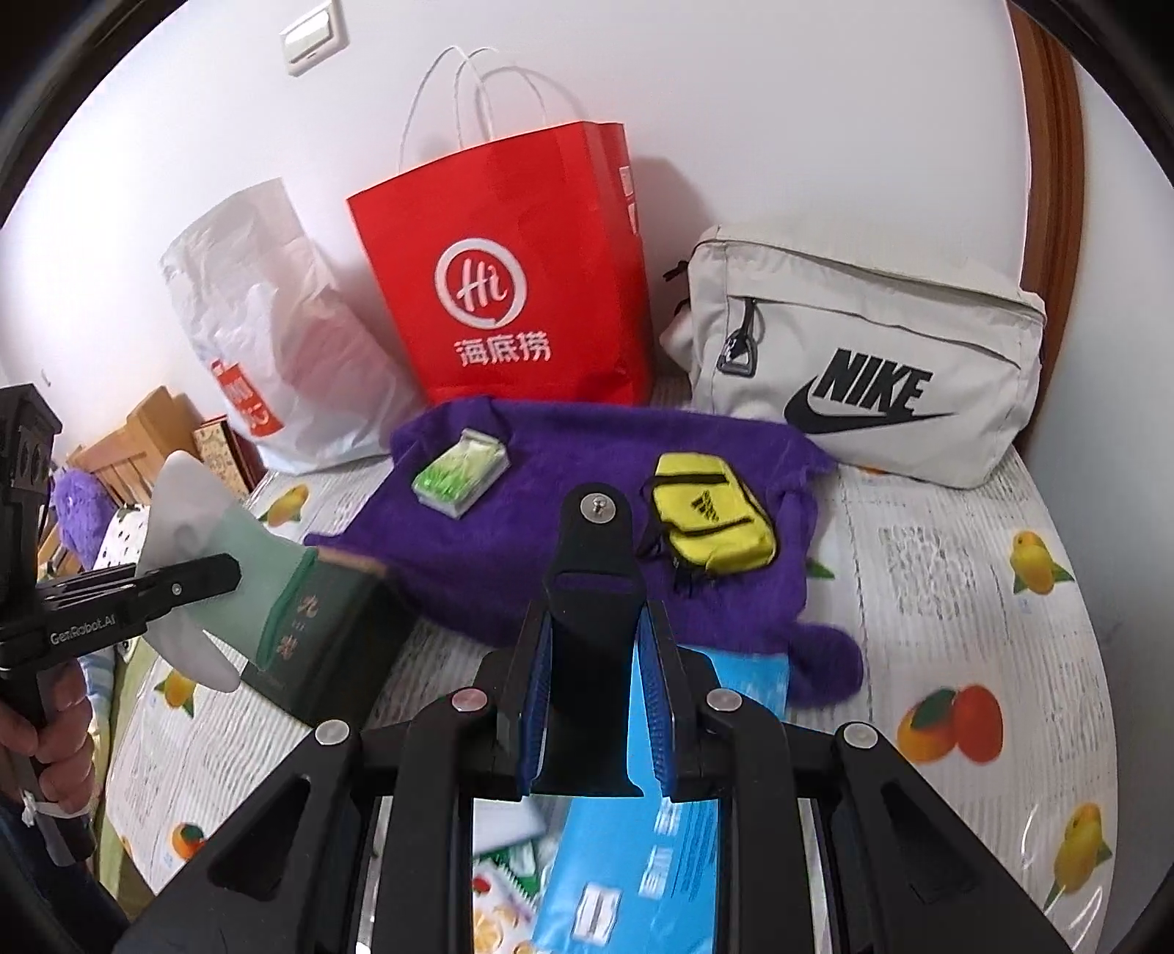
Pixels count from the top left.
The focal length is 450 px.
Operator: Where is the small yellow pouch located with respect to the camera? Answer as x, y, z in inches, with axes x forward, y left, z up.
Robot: (11.4, -2.9, -0.7)
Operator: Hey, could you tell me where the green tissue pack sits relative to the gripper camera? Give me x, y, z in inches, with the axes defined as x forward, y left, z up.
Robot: (14.3, 4.4, 0.8)
